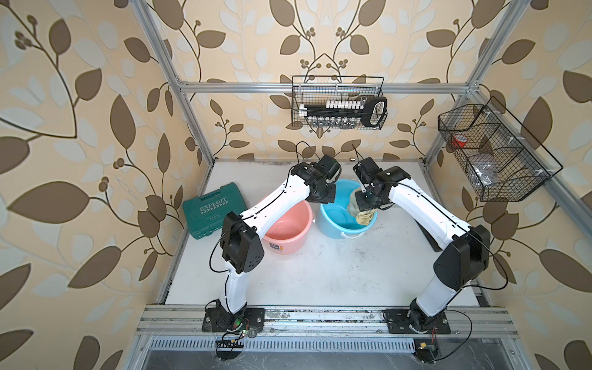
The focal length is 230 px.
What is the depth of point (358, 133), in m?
1.135
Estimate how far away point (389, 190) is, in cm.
57.9
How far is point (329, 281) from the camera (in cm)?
83.6
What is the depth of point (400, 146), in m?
1.185
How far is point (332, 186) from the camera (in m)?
0.760
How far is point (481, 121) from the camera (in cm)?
84.7
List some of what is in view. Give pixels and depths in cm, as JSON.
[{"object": "pink plastic bucket", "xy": [288, 236], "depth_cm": 76.2}, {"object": "clear plastic bag", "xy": [487, 172], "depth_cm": 73.8}, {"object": "green tool case", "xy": [204, 214], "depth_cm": 96.1}, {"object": "black socket holder rail", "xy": [372, 110], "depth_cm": 85.0}]
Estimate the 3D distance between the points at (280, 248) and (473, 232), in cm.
57.6
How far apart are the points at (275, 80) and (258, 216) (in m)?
0.648
